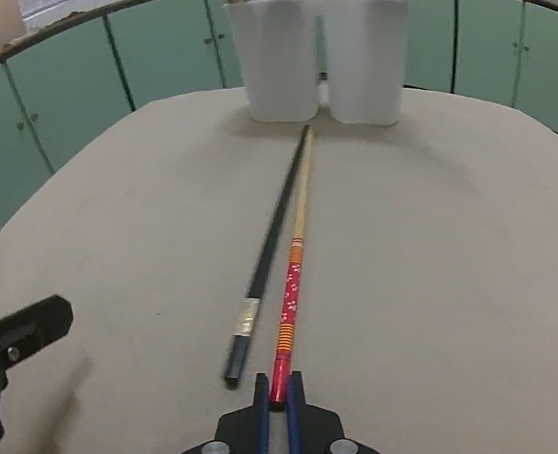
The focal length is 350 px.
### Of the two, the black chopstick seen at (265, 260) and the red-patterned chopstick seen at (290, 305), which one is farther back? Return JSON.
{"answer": "black chopstick"}

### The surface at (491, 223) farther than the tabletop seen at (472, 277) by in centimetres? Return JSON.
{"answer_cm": 3.0}

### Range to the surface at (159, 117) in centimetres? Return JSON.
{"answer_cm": 40.3}

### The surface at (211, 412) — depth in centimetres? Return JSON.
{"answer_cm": 11.6}

